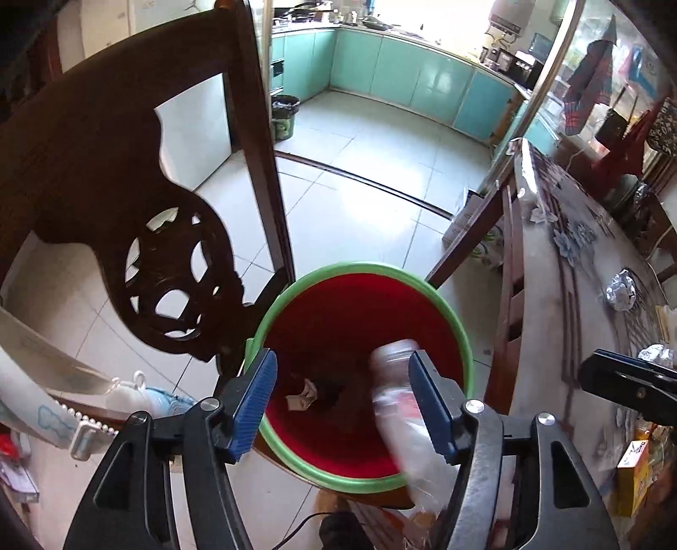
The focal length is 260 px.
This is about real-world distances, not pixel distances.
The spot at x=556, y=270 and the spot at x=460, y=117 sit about 92.4 inches from each other.
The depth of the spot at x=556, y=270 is 9.7 inches.
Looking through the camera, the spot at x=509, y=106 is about 58.5 inches away.
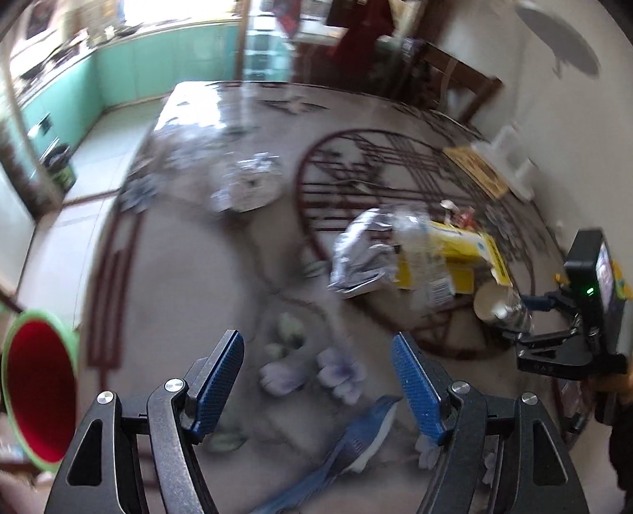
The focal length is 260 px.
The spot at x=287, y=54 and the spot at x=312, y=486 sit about 49.0 inches from each other.
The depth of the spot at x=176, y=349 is 7.2 inches.
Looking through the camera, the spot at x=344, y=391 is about 7.6 inches away.
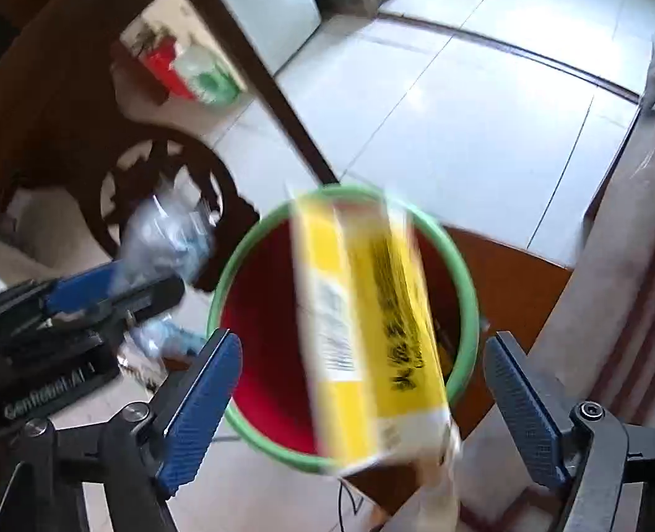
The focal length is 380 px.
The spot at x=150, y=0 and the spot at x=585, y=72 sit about 53.4 inches from each other.
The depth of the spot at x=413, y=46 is 49.5 inches.
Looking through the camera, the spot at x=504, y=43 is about 44.4 inches away.
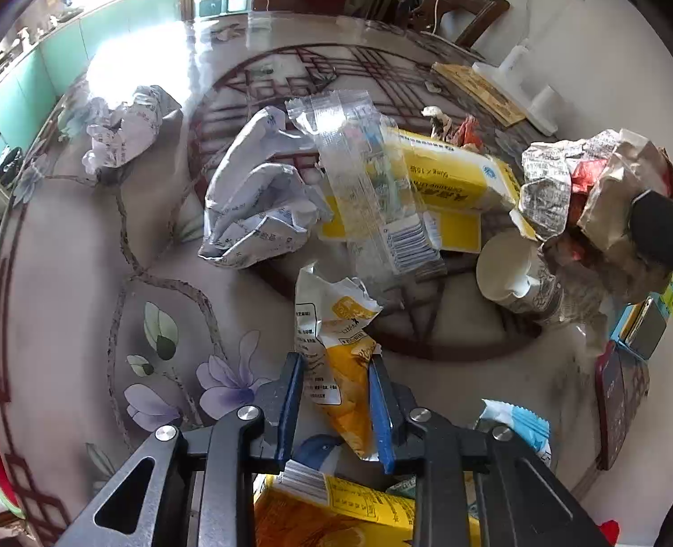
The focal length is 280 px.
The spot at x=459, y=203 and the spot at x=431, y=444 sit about 5.6 inches from each other.
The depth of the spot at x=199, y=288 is 5.5 inches.
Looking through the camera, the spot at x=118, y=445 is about 3.7 inches away.
